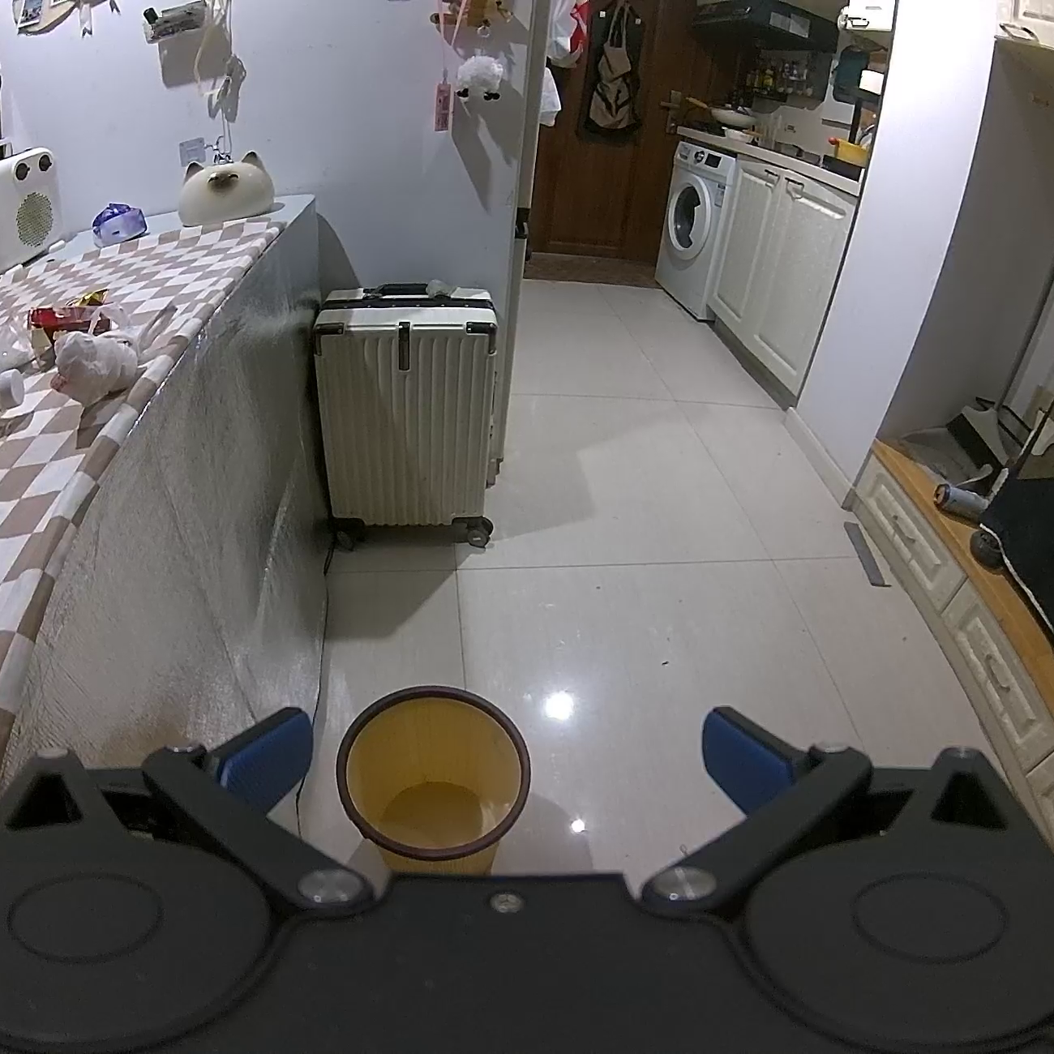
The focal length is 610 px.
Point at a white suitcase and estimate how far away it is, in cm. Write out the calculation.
Pixel: (405, 422)
Endpoints: (319, 416), (494, 416)
Size in the image = 494 - 319 = 175 px
Actual size: about 34.0 cm
Distance = focal length * actual size / size in the image = 610 * 34.0 / 175 = 118.5 cm
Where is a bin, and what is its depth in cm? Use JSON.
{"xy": [434, 780], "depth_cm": 94.0}
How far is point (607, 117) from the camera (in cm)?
245.6
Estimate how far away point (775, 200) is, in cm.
177.4
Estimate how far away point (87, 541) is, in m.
0.29
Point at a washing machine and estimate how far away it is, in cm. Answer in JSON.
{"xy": [693, 219], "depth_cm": 241.9}
